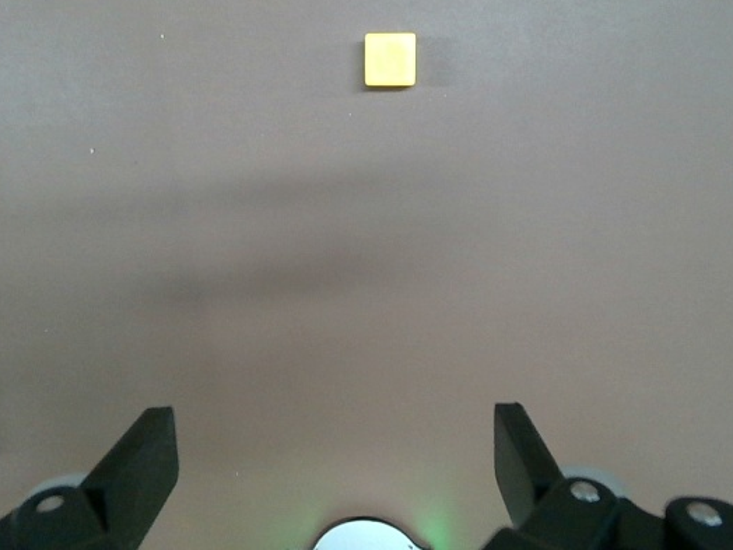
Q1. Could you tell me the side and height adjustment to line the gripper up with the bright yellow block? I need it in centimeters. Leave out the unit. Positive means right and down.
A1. (3.4, -17.7)

